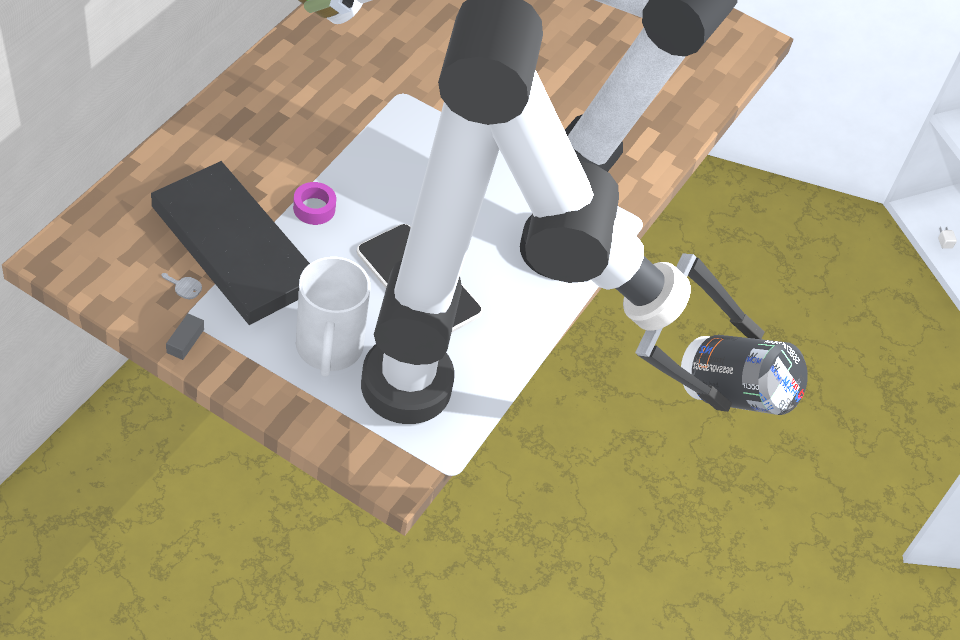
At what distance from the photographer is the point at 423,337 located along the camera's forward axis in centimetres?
156.8

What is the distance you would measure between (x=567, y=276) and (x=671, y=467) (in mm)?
1298

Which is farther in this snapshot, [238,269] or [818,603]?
[818,603]

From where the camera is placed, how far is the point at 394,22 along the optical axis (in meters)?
2.05

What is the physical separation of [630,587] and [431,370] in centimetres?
99.2

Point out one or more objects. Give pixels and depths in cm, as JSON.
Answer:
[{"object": "mug", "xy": [332, 329], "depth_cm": 163.4}]

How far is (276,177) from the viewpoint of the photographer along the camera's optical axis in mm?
1867

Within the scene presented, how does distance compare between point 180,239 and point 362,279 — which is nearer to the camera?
point 362,279

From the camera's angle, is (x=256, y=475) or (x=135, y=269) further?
(x=256, y=475)

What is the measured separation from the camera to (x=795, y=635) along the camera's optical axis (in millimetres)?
2513

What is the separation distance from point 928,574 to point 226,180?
141.6 cm

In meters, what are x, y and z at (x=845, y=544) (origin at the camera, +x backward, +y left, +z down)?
(-2.625, -0.602, 0.370)

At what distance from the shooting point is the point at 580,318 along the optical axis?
283.6 centimetres

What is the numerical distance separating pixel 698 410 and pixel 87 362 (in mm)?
1028

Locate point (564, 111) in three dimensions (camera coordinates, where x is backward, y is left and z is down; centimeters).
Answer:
(-199.2, -10.6, -26.1)

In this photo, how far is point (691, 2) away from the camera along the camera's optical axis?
145.7 centimetres

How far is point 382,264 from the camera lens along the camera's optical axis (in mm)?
1798

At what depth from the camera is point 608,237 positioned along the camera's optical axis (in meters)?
1.40
